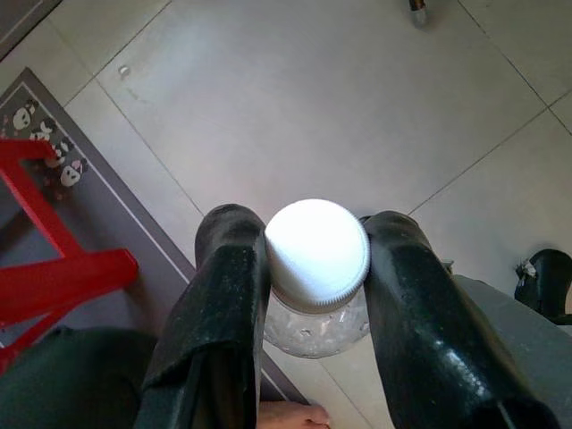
sensor-to-point (430,150) distance = 628 mm.
camera depth of point (175,36) = 689 mm.
range to the white cap at (316,253) = 86 mm.
point (526,157) z-depth = 611 mm.
point (72,279)–point (159,24) distance = 492 mm.
distant one of point (159,24), point (72,279) = Point (159,24).
